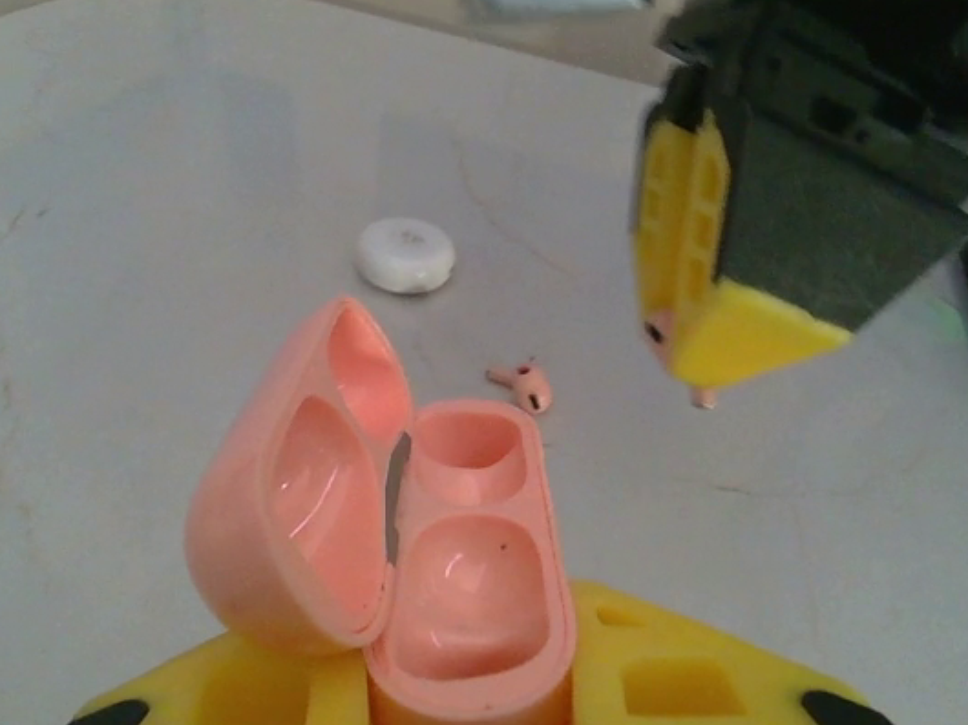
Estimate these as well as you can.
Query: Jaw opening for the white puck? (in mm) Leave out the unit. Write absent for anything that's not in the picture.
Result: 49
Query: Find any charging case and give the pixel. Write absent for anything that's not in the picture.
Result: (459,603)
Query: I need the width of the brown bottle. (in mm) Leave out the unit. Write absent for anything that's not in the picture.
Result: absent
